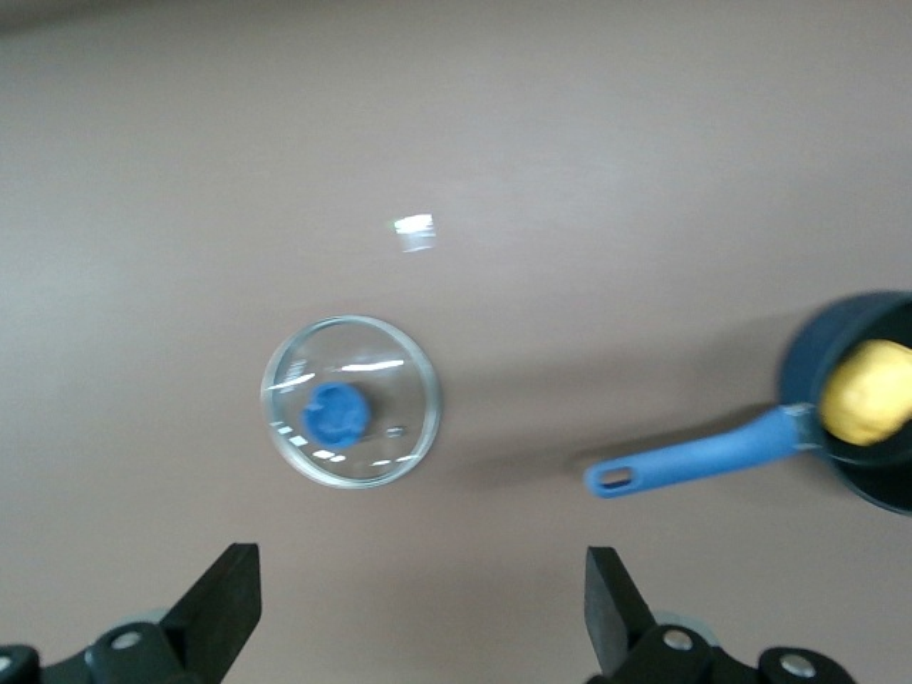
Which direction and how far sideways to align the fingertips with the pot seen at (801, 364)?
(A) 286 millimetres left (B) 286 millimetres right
B
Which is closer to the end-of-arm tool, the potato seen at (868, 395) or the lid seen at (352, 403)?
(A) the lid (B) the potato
A
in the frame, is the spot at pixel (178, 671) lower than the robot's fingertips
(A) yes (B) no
A
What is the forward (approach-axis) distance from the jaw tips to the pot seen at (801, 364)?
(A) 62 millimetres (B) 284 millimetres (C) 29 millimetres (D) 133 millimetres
B
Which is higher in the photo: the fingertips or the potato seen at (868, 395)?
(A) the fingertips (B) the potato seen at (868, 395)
B
